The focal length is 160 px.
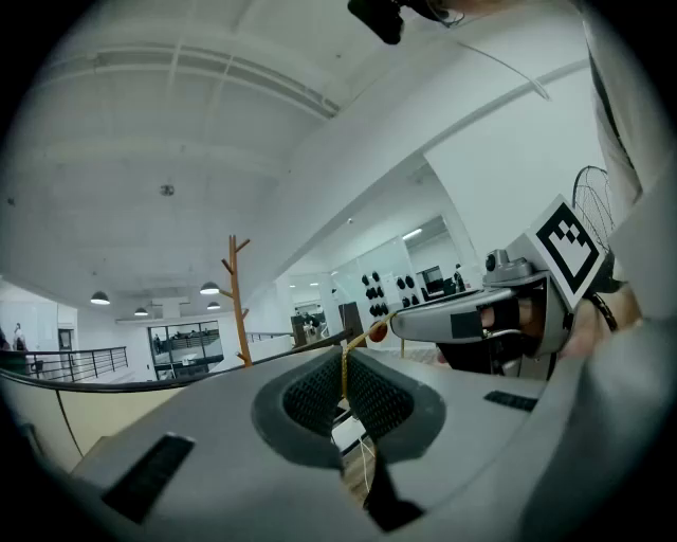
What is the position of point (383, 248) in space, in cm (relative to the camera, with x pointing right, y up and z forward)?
(97.3, 47.8, 347.8)

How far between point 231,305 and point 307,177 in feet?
20.975

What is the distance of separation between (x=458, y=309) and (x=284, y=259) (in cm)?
272.5

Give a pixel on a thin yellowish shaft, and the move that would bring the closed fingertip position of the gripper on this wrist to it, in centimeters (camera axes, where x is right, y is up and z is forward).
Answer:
[344,374], offset (-0.5, -1.9, -1.1)

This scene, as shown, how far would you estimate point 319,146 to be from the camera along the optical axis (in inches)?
72.63

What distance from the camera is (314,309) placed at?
4.790 meters

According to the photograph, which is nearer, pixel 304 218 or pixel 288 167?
pixel 304 218

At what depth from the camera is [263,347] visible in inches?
87.14

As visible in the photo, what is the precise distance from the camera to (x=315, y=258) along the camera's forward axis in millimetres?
4793

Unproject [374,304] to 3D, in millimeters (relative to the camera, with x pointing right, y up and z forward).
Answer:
(829, -821, 3672)

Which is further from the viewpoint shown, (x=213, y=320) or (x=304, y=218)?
(x=213, y=320)

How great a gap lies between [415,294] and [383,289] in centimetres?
74.3

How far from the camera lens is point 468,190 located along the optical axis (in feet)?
2.604

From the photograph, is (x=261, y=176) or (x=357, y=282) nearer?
(x=261, y=176)

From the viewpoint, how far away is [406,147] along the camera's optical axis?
1.018m

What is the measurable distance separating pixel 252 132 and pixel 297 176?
0.923m

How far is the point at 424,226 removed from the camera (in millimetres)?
2919

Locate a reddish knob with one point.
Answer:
(377, 331)

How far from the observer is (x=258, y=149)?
1916 mm
